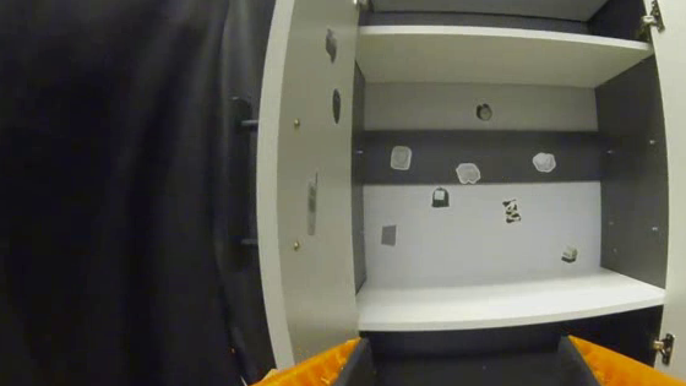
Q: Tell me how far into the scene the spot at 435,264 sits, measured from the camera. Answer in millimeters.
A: 372 millimeters.
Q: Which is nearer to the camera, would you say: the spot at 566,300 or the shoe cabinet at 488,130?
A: Looks like the spot at 566,300.
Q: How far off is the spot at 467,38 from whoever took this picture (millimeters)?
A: I'd estimate 246 millimeters.
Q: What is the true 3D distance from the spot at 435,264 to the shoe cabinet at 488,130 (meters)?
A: My estimate is 0.159 meters.
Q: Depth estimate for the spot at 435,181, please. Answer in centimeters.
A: Estimated at 37.1 centimeters.
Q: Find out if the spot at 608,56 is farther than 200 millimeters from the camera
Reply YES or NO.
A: YES
